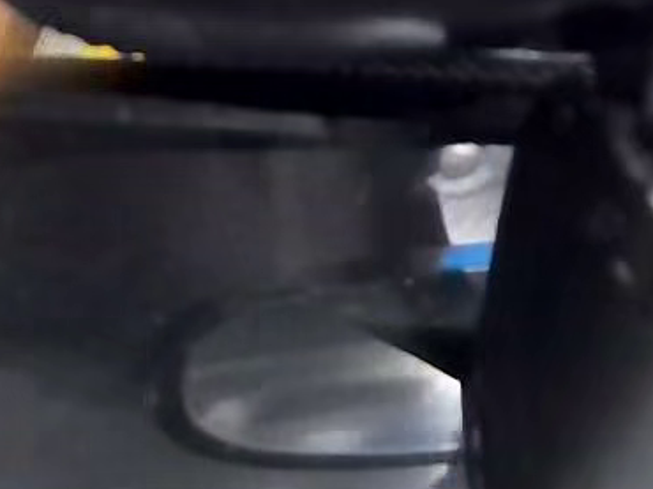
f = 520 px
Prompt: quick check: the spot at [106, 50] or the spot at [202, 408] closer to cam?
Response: the spot at [106, 50]

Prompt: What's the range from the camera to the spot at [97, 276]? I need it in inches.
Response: about 2.9 inches

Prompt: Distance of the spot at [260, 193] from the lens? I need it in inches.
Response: about 2.8 inches

